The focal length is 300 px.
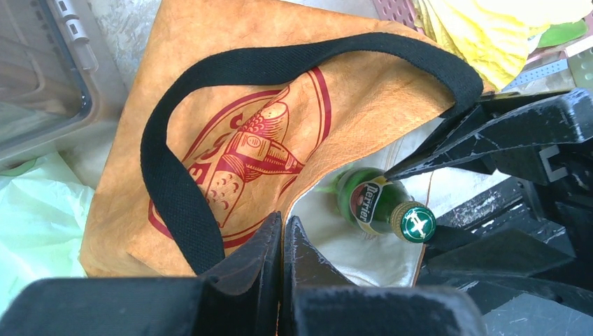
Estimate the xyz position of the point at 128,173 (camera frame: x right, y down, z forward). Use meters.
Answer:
(-0.156, 0.002, 0.269)

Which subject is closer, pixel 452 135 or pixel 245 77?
pixel 452 135

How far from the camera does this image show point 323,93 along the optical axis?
20.7 centimetres

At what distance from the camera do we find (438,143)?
205mm

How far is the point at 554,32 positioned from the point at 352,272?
0.35 m

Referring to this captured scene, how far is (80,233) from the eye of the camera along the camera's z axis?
32.2 cm

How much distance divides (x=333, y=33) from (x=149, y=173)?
0.574ft

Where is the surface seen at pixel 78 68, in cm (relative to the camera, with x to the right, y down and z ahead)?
(-18.5, -8.4, 24.6)

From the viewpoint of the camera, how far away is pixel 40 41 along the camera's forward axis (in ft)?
0.74

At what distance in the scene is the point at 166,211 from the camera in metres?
0.20

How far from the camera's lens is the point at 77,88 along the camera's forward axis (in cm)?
24.6

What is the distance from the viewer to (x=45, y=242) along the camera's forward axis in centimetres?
30.1

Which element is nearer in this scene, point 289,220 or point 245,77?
point 289,220

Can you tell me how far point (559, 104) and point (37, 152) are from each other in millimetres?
391

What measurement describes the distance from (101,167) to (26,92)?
16.8cm

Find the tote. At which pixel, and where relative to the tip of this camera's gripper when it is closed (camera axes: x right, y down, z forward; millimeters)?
[210, 91], offset (-69, -91, 104)

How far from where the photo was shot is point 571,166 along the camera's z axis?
6.73 inches

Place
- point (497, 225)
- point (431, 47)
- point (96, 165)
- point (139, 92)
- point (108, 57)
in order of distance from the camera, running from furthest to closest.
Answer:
point (497, 225) > point (96, 165) > point (108, 57) > point (139, 92) > point (431, 47)
